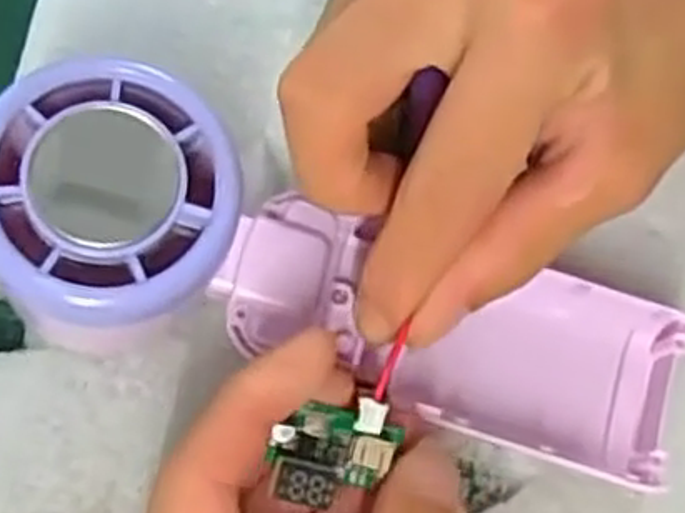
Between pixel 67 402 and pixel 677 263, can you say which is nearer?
pixel 67 402

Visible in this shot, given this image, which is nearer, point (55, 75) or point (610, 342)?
point (55, 75)

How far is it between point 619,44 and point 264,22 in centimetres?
11.1

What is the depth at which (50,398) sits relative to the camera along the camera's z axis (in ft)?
0.82

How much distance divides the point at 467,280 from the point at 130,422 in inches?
3.58

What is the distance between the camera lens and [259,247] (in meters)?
0.23

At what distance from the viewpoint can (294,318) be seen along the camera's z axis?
0.23 meters

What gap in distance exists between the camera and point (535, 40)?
19.2 centimetres

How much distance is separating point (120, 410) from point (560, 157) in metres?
0.12

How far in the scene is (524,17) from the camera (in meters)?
0.19

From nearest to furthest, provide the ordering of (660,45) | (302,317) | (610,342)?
(660,45), (302,317), (610,342)

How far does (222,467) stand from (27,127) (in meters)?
0.08

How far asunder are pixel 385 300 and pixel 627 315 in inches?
2.87

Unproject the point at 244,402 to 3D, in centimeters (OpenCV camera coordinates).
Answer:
(-1.9, 2.8, 20.4)

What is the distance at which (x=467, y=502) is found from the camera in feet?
0.87

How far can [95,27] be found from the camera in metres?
0.27

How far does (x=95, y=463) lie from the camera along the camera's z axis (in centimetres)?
24.8

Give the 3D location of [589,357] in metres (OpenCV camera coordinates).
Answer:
(0.059, 0.024, 0.257)

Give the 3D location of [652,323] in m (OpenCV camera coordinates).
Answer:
(0.074, 0.016, 0.259)

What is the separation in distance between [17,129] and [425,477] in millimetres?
110

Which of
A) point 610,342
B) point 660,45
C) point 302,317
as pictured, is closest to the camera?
point 660,45

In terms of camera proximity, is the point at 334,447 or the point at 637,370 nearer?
the point at 334,447

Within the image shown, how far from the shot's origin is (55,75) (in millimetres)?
216
